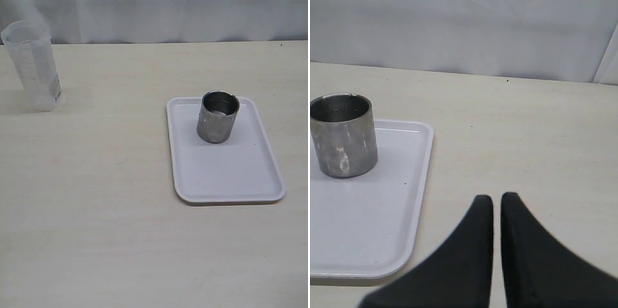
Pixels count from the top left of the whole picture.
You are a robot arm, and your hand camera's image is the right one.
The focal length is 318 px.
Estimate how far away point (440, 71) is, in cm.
71.2
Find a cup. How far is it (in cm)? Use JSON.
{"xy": [340, 135], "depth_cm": 37.2}
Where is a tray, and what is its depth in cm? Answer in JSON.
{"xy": [341, 226], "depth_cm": 34.0}
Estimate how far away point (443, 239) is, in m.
0.340
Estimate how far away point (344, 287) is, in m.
0.288
